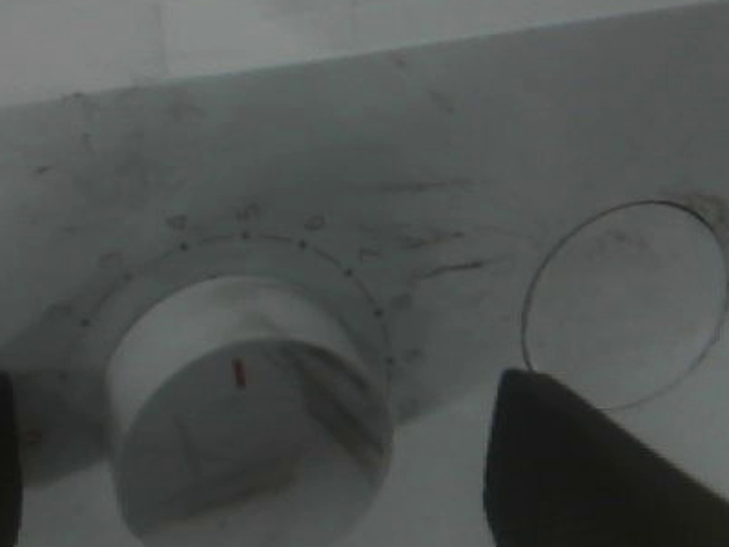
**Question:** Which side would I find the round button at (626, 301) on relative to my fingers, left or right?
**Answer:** right

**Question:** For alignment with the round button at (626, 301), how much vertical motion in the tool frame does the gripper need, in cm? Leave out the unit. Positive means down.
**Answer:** -0.8

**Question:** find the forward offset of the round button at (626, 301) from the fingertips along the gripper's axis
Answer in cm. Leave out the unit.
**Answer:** 2.3

